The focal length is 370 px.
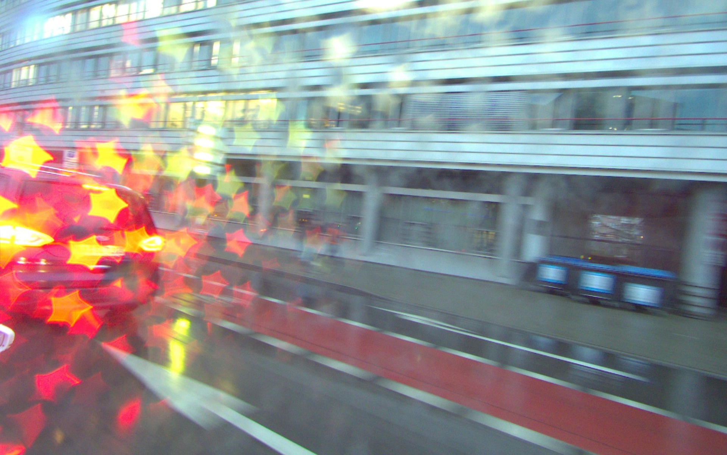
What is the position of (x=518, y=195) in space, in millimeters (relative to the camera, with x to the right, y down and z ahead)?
(5918, -1566, 14427)

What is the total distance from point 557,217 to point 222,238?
655 inches

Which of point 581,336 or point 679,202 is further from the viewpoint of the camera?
point 679,202

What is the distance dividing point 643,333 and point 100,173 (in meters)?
25.6

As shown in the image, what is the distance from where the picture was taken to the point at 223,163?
17.1 metres

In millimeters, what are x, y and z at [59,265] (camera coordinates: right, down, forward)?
(-2891, 252, 3532)

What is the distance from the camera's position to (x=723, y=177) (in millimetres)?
11744

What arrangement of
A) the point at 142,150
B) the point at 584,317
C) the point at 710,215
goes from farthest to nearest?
the point at 142,150, the point at 710,215, the point at 584,317

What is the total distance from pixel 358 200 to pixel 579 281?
994 centimetres

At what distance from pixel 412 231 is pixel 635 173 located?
27.8 ft

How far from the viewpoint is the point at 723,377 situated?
6.46 meters

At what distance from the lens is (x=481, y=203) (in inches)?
626

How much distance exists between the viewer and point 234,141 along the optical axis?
16.9m

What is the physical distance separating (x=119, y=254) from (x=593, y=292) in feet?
43.5

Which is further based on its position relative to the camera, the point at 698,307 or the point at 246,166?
the point at 246,166

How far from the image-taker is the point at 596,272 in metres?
12.3

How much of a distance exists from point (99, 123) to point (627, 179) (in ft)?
83.9

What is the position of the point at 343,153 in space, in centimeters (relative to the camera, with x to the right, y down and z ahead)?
(-100, -369, 1698)

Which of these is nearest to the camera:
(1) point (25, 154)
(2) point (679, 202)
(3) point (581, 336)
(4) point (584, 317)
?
(3) point (581, 336)

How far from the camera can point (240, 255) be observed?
48.5 ft

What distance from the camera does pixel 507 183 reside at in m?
15.2

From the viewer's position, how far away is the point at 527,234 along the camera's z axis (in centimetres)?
1502
